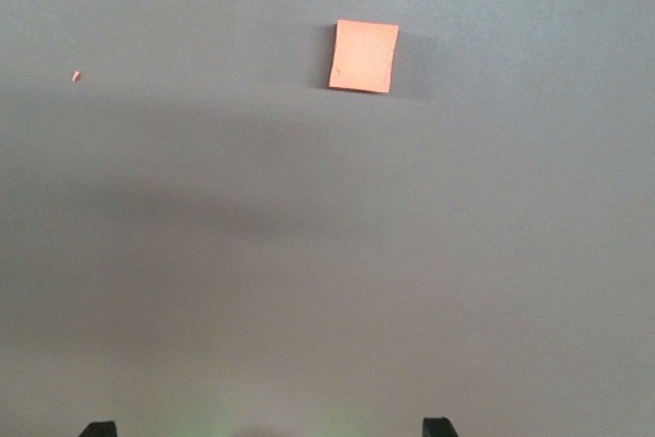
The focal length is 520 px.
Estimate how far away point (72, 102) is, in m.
0.601
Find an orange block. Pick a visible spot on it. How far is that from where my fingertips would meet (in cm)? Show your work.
Where the fingertips would meet: at (271, 426), depth ≈ 16.4 cm
Orange block: at (362, 62), depth ≈ 53.1 cm
Forward = object depth - fingertip depth = 53.1 - 16.4 = 36.7 cm
Right of the fingertips ≈ 7.0 cm
Down from the fingertips ≈ -24.1 cm
Distance = sqrt(forward^2 + right^2 + down^2) = sqrt(36.7^2 + 7.0^2 + (-24.1)^2) = 44.5 cm
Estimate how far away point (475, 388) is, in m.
0.689
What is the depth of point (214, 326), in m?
0.690
